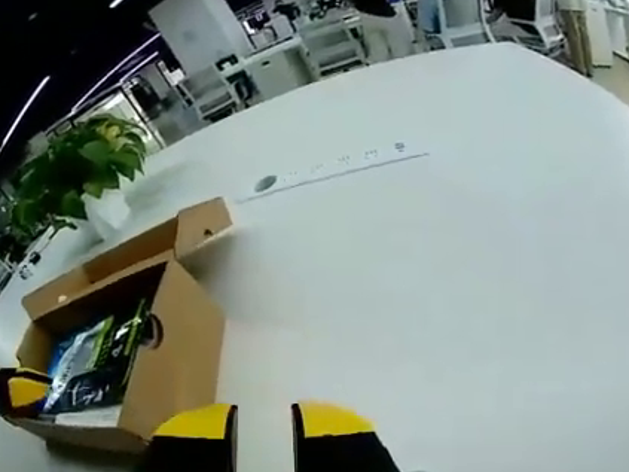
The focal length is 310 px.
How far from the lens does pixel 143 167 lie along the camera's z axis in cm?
100.8

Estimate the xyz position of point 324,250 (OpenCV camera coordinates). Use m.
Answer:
(0.011, 0.015, 0.320)

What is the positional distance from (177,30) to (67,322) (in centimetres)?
552.1

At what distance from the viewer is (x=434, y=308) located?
0.226 metres

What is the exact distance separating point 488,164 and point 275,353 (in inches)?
12.29

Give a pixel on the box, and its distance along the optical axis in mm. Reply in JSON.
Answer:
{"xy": [176, 347], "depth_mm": 207}

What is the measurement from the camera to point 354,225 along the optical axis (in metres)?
0.333

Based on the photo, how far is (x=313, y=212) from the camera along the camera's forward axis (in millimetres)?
378

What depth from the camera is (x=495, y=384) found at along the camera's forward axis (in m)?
0.164

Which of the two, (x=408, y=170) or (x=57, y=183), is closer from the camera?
(x=408, y=170)

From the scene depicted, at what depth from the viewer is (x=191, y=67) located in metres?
4.492

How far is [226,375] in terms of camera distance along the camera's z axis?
0.801 ft

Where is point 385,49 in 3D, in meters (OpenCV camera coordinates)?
(0.646, -1.541, 2.238)

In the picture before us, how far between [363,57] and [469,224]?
9.315 feet

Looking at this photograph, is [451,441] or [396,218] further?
[396,218]

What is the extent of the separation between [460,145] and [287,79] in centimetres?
278.8

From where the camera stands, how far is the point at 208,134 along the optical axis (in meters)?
0.904

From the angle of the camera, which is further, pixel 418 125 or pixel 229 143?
pixel 229 143
